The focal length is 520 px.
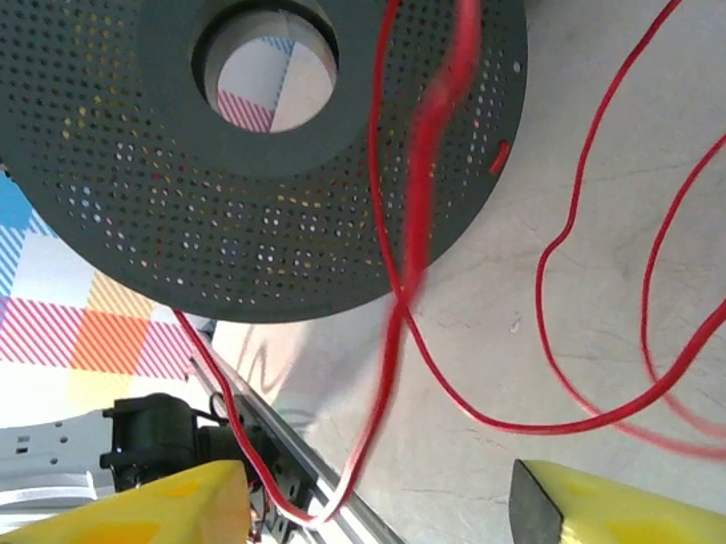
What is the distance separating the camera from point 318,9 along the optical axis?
19.7 cm

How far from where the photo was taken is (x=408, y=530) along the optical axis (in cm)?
34.7

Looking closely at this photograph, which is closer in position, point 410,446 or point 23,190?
point 23,190

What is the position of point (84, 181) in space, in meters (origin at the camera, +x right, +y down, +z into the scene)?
(-0.098, -0.032, 0.186)

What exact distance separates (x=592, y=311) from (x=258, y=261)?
18.1 cm

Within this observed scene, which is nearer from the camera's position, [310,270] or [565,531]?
[565,531]

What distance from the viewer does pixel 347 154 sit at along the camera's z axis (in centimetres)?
19.6

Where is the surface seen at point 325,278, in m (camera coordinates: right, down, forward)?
(-0.014, 0.003, 0.199)

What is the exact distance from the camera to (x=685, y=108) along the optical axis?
260 millimetres

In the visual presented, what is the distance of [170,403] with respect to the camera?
1.588 feet

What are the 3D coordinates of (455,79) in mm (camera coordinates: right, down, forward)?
(35, -72, 198)

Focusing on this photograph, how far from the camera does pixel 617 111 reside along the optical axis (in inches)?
11.47

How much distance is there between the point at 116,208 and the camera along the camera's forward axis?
0.188 meters

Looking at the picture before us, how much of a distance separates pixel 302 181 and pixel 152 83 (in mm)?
62

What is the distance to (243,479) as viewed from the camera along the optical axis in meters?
0.091

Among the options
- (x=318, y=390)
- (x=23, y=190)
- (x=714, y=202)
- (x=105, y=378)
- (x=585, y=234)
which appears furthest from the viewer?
(x=105, y=378)

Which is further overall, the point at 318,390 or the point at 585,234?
the point at 318,390

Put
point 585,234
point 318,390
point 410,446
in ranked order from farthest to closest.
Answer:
point 318,390 → point 410,446 → point 585,234

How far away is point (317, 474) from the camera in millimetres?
454

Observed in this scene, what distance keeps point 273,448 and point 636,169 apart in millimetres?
403

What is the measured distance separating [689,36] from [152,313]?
0.715m

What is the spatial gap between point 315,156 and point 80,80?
0.085 m

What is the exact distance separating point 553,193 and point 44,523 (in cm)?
30.3
